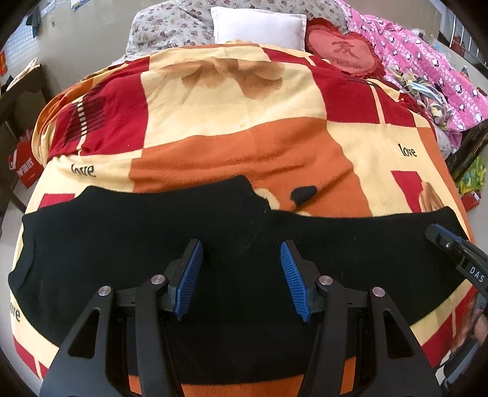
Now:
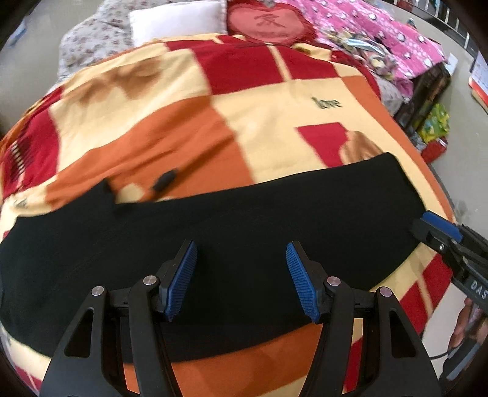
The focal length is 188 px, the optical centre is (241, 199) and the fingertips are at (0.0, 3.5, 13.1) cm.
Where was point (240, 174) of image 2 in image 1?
[362, 205]
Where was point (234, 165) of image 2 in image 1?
[356, 195]
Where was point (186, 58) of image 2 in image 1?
[306, 75]
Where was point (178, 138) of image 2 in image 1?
[304, 155]
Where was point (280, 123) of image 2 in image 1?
[380, 163]
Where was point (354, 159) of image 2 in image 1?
[426, 207]
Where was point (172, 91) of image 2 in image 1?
[293, 104]
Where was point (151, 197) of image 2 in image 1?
[292, 208]
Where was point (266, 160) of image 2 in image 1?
[375, 196]
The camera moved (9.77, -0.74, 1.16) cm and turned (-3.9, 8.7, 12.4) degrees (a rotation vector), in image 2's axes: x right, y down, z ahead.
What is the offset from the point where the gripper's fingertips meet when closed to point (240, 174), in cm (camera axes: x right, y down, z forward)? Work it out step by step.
Same point in image 1: (362, 205)
Lens distortion: too large to triangulate
Depth by eye: about 17.5 cm
Right of the camera = (x - centre x) * depth / focal length = (240 - 241) * 17.5 / 188 = -0.1 cm
Down from the camera = (y - centre y) * depth / focal length = (174 - 199) * 17.5 / 188 = -2.3 cm
From the fingertips = (right, down, depth) - fingertips = (-0.1, -2.3, 17.5) - (0.0, 3.5, 13.1) = (-0.1, -5.8, 4.4) cm
Between the fingers? no
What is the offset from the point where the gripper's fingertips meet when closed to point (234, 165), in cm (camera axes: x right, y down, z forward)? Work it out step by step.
Same point in image 1: (356, 195)
Lens distortion: too large to triangulate
Depth by eye: about 18.0 cm
Right of the camera = (x - centre x) * depth / focal length = (234 - 241) * 18.0 / 188 = -0.7 cm
Down from the camera = (y - centre y) * depth / focal length = (165 - 199) * 18.0 / 188 = -3.3 cm
From the fingertips = (right, down, depth) - fingertips = (-0.7, -3.3, 18.0) - (0.0, 3.5, 13.1) = (-0.7, -6.8, 4.9) cm
Between the fingers? no
